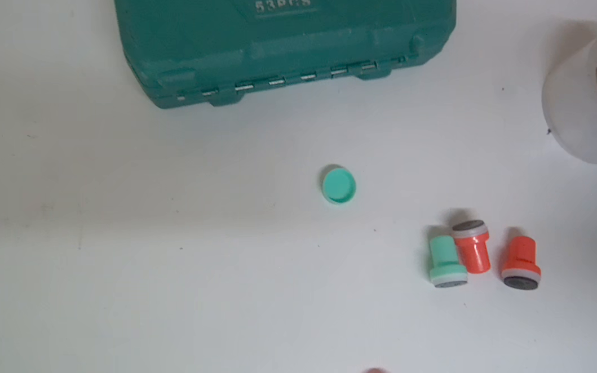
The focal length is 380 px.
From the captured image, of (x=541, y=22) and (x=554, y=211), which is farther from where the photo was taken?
(x=541, y=22)

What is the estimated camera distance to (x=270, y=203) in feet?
0.950

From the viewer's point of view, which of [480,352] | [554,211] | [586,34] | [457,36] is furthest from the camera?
[586,34]

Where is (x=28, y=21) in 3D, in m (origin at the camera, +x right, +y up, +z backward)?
(-0.208, 0.118, -0.292)

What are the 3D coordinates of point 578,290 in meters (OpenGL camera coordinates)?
(0.232, -0.082, -0.314)

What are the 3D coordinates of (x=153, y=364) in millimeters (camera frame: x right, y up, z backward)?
(-99, -115, -251)

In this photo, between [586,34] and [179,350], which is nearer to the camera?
[179,350]

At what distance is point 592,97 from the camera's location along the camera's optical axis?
307mm

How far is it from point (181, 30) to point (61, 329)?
0.204 m

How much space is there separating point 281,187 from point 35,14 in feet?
0.747

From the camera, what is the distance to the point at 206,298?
26.6 cm

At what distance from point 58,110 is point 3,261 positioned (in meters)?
0.107

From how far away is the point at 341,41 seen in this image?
272mm

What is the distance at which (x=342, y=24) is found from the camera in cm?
27.0

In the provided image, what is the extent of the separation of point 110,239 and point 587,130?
0.385m

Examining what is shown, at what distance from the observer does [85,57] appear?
0.292 meters

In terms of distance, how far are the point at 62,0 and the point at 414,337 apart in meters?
0.367

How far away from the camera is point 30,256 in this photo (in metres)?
0.255

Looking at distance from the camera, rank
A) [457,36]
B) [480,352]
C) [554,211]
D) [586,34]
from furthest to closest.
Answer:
1. [586,34]
2. [457,36]
3. [554,211]
4. [480,352]

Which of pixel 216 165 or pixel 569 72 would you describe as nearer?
pixel 216 165

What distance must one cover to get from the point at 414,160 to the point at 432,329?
12.6cm

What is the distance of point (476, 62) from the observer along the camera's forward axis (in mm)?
347

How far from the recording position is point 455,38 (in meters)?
0.349
